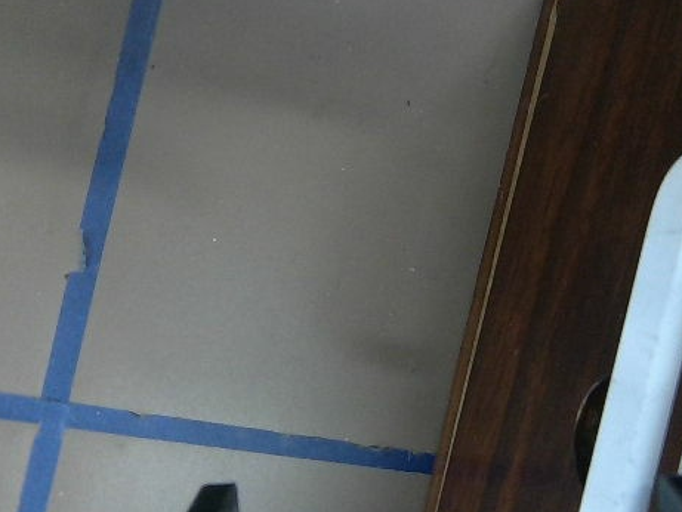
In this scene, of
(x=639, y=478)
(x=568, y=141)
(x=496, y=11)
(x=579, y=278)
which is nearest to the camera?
(x=639, y=478)

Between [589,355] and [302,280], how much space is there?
0.398 ft

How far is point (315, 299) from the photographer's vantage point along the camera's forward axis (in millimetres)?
289

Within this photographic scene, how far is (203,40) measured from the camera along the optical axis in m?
0.266

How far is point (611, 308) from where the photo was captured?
20.9 centimetres

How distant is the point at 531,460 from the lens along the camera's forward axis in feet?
0.773

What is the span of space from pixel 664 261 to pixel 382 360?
0.175 metres

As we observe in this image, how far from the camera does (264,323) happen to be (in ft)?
0.935

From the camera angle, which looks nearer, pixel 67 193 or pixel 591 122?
pixel 591 122

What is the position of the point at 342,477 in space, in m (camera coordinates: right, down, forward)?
(0.001, 0.096, 0.301)

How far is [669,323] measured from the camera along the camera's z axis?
0.442 ft

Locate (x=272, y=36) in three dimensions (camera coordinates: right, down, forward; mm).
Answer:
(-27, -87, 272)

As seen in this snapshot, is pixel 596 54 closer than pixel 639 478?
No

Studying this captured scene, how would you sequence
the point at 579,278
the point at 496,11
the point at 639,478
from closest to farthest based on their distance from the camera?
the point at 639,478, the point at 579,278, the point at 496,11

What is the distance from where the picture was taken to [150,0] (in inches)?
10.25

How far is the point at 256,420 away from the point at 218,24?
0.160 meters

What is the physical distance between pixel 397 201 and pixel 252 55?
0.084m

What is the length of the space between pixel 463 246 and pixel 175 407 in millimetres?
138

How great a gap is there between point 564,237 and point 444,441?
11.4 centimetres

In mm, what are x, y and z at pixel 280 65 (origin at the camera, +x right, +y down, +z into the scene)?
(-24, -76, 274)

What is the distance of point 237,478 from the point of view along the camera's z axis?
0.952 feet

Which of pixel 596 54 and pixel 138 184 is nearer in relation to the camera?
pixel 596 54

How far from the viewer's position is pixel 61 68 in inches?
10.12
